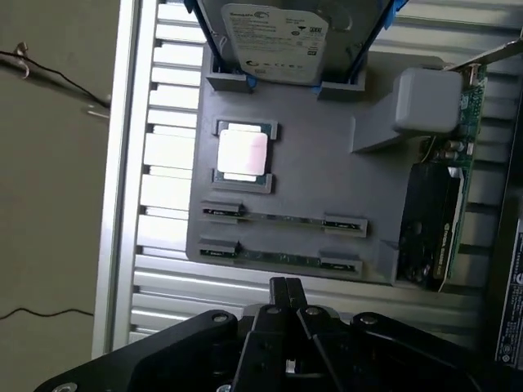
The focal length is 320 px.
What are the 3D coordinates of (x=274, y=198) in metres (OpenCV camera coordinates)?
(0.012, -0.002, 0.299)

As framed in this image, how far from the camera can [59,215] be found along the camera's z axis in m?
1.214

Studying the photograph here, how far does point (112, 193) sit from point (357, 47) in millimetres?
252

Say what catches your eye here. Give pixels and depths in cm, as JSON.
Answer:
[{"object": "ram", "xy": [278, 254], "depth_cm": 29.8}, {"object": "square silver chip", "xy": [242, 152], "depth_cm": 28.3}, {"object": "flat grey plastic tray", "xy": [326, 179], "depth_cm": 29.5}]

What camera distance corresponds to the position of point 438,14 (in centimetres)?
28.9

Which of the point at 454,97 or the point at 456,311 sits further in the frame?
the point at 456,311

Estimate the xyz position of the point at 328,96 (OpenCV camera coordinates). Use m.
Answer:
(0.058, -0.089, 0.278)

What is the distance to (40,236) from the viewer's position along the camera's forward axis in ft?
4.028

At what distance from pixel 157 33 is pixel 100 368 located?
309 millimetres

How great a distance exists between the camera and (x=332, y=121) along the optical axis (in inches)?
11.49

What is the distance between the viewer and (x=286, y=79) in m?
0.275

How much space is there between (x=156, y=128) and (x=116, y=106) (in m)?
0.043

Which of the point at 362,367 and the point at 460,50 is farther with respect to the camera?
the point at 460,50

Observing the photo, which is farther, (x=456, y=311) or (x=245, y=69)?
(x=456, y=311)

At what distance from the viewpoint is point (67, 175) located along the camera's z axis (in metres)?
1.199

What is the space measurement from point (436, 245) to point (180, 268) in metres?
0.225

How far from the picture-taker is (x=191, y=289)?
1.037 feet

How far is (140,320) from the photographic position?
1.053 feet
